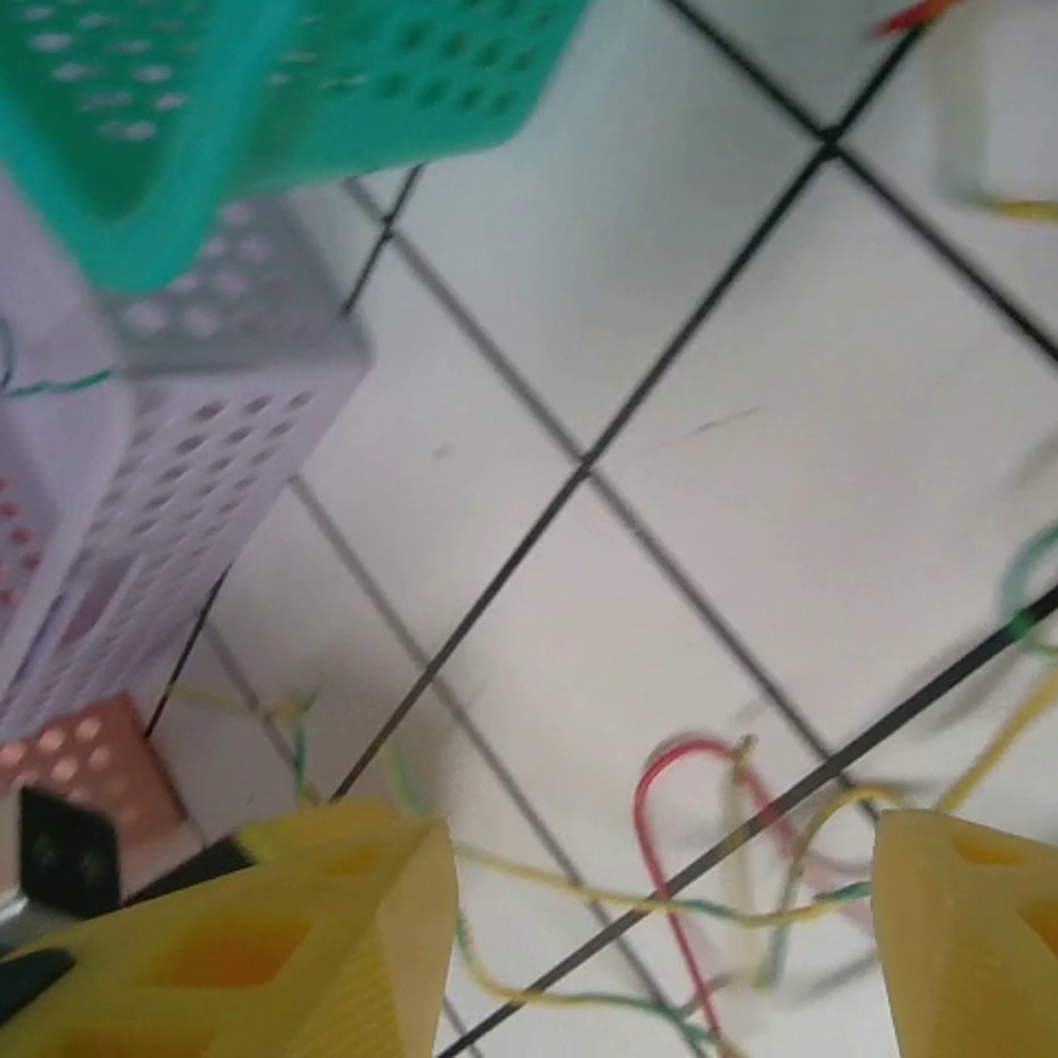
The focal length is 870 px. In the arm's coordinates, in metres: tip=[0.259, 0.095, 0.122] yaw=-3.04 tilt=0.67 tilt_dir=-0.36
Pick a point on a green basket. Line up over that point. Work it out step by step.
Green basket: at (131, 111)
Spot straight below the gripper: (971, 613)
Error right in the image ≈ -0.149 m
Error up in the image ≈ 0.108 m
Image right, in the arm's axes = (cos(yaw), sin(yaw)) = (cos(-3.04), sin(-3.04)) = (-0.995, -0.101)
Image up, in the arm's axes = (-sin(yaw), cos(yaw)) = (0.101, -0.995)
Move = error right × image right + error up × image up = -0.149 × (-0.995, -0.101) + 0.108 × (0.101, -0.995) = (0.159, -0.092) m
New position = tip + move = (0.259, 0.095) + (0.159, -0.092) = (0.418, 0.003) m
Length of the move = √(0.159² + (-0.092)²) = 0.184 m
Lined up to begin with (within 0.02 m)? 0.184 ≥ 0.02, so no
